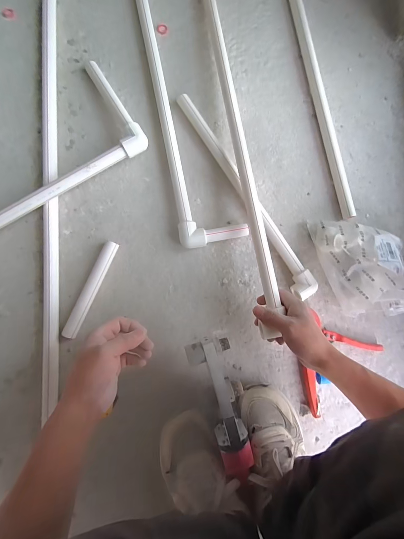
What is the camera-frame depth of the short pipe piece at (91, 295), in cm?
50.8
